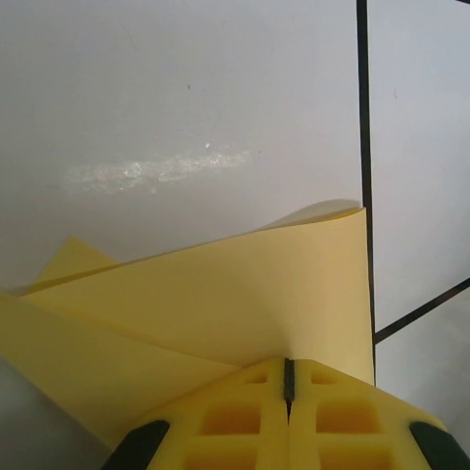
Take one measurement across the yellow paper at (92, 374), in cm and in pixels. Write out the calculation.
Real size ≈ 1.6 cm
Edge pixels: (78, 419), (106, 330)
Size in the image = sqrt((106 - 78)^2 + (419 - 330)^2) = 93 px
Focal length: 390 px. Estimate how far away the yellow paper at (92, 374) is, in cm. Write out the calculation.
Depth = focal length * real size / size in the image = 390 * 1.6 / 93 = 6.7 cm
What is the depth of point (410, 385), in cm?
13.6
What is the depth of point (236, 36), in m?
0.074
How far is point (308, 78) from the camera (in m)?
0.087
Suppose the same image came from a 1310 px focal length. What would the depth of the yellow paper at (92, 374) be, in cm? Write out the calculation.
Depth = focal length * real size / size in the image = 1310 * 1.6 / 93 = 22.5 cm
